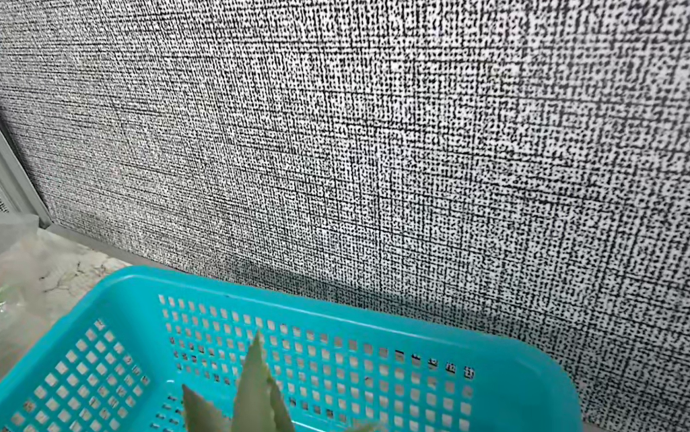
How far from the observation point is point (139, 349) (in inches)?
14.97

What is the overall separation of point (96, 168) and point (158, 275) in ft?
0.936

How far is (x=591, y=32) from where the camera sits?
0.249m

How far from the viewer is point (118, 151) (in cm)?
51.8

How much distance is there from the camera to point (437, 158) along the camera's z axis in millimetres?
326

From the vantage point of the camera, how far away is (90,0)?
1.328 feet

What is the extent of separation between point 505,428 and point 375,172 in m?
0.184

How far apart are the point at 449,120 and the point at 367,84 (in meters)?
0.060

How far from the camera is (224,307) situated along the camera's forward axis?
1.120ft

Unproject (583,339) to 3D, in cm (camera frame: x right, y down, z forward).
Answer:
(16.6, 8.3, 34.0)

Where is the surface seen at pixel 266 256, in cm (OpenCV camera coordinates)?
(-8.6, 4.1, 47.4)

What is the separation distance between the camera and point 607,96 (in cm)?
26.1

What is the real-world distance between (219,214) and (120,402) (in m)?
0.202

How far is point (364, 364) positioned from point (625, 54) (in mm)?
219

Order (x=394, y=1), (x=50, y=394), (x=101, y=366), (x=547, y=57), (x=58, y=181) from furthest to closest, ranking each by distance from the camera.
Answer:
(x=58, y=181) → (x=101, y=366) → (x=50, y=394) → (x=394, y=1) → (x=547, y=57)

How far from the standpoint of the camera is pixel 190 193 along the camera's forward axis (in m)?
0.490

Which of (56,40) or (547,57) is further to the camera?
(56,40)

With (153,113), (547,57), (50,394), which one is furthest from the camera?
(153,113)

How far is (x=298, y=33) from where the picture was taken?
0.324m

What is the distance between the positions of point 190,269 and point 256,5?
331 mm

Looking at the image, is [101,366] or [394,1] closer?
[394,1]

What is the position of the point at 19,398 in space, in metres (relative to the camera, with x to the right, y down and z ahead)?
(-0.234, 0.122, 0.290)

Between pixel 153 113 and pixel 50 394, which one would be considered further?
pixel 153 113
